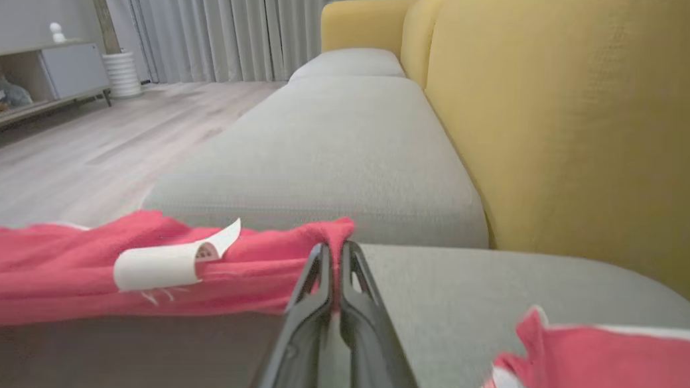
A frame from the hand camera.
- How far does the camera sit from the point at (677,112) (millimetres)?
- 326 mm
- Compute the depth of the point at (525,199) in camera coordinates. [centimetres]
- 44.3 cm
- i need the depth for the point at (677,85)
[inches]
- 12.5 in
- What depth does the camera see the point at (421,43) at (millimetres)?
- 1431 mm
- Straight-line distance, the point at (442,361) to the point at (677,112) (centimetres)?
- 34.7 cm
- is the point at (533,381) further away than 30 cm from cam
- nope
